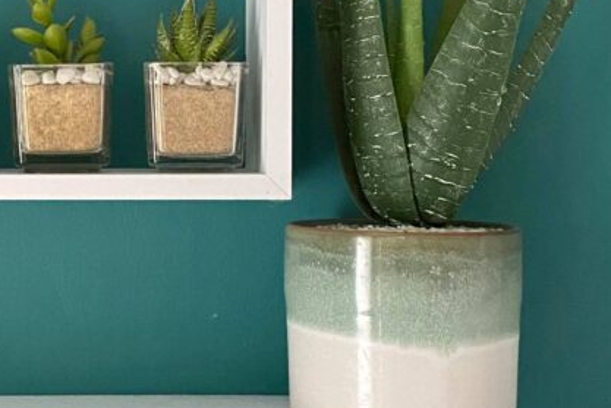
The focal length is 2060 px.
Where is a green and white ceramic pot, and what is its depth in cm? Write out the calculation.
Position in the image: (403, 326)
Endpoints: (287, 311), (519, 342)
Size in pixels = sqrt((519 - 287)^2 + (342 - 311)^2) = 234 px
Actual size ≈ 12.5 cm
Depth = focal length * actual size / size in pixels = 2060 * 12.5 / 234 = 110.0 cm
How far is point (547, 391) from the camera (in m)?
1.25
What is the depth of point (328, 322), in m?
1.13
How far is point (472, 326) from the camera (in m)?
1.10
